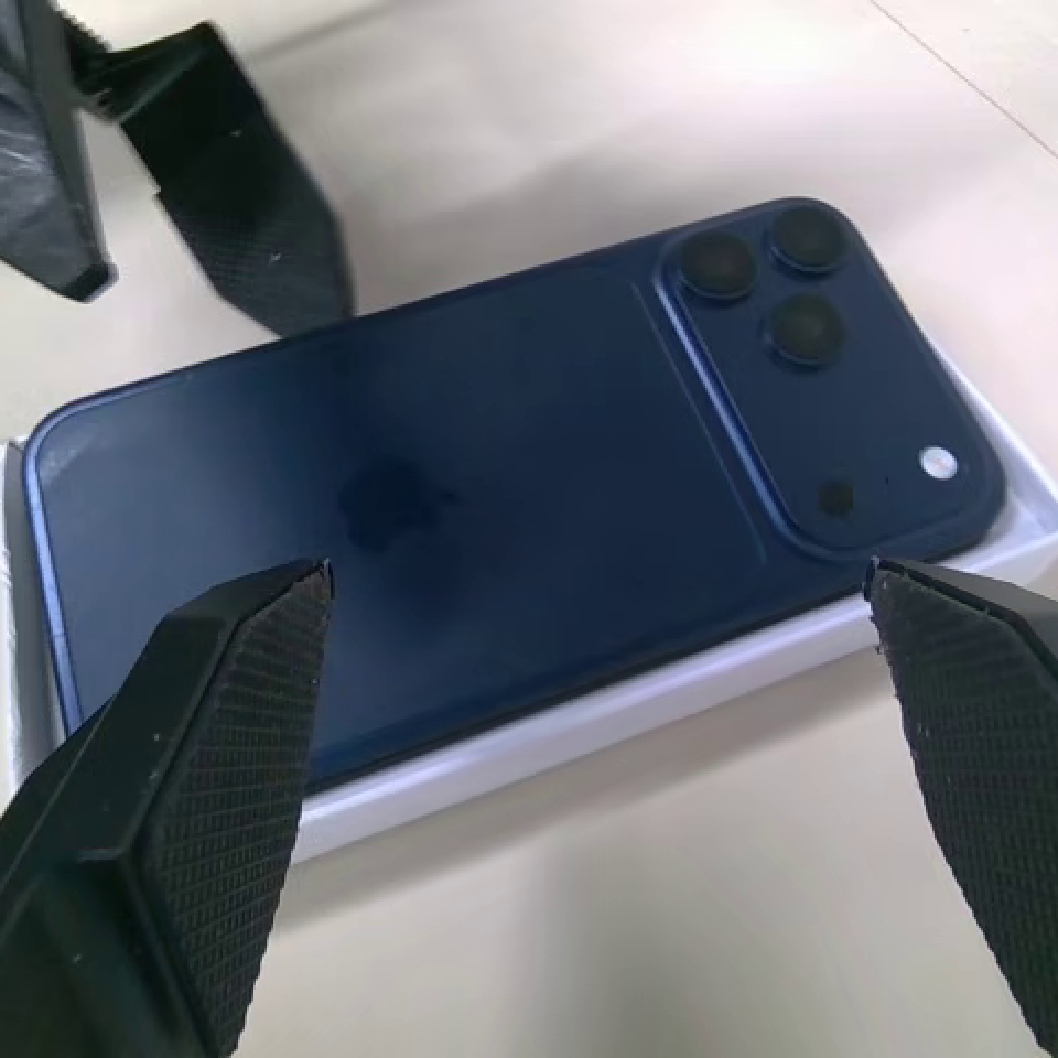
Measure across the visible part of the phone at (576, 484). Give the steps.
Physical size ≈ 15.9 cm
Edge pixels: (51, 638), (946, 376)
Size in pixels = √((946 - 51)² + (638 - 376)²) = 933 px
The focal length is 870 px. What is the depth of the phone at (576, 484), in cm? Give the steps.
Distance = focal length × physical size / size in pixels = 870 × 15.9 / 933 = 14.8 cm
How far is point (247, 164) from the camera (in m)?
0.161
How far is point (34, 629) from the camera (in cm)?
14.2
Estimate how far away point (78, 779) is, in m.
0.061
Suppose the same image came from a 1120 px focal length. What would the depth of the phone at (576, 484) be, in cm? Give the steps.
Distance = focal length × physical size / size in pixels = 1120 × 15.9 / 933 = 19.1 cm
